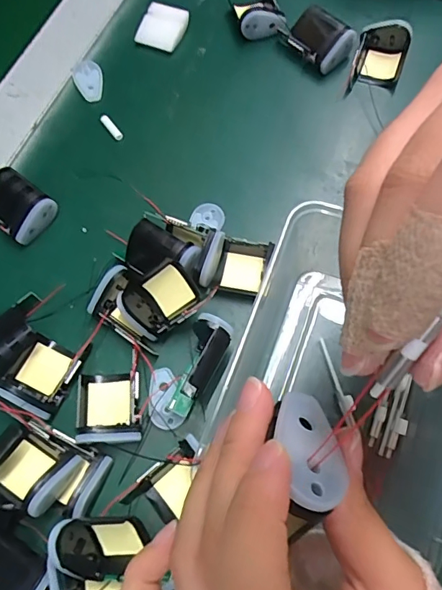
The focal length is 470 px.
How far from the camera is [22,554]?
24.0 cm

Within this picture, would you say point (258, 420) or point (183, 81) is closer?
point (258, 420)

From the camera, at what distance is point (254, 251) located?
0.993ft

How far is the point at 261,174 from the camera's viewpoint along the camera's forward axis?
33.5 centimetres

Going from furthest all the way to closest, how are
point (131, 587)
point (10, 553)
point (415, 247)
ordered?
point (10, 553), point (131, 587), point (415, 247)

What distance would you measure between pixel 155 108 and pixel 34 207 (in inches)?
4.73

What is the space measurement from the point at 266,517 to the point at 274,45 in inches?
14.45

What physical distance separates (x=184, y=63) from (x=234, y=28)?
0.05 metres

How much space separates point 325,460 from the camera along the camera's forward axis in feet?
0.43

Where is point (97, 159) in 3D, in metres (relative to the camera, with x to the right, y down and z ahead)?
(-0.090, -0.098, 0.342)

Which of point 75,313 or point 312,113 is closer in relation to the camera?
point 75,313

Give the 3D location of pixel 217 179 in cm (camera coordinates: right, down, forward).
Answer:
(-0.2, -8.2, 33.4)

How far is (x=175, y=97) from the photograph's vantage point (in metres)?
0.36

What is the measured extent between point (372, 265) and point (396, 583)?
0.09 metres

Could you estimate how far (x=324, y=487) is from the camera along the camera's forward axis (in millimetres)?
125

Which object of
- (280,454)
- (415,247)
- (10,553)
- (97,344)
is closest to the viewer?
(415,247)

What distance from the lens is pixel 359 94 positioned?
353 millimetres

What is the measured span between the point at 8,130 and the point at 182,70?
141mm

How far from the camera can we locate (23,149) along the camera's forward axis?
1.140 feet

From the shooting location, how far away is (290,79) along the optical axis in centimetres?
36.2

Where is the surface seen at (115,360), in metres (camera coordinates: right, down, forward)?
(-0.065, 0.041, 0.292)

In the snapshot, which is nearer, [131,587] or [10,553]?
[131,587]

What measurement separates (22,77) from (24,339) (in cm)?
22.1
